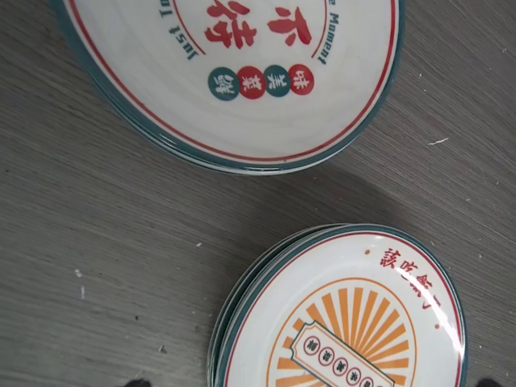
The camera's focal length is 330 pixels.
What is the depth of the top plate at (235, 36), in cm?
18.4
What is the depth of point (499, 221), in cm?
32.7
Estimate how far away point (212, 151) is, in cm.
17.4
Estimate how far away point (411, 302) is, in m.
0.235
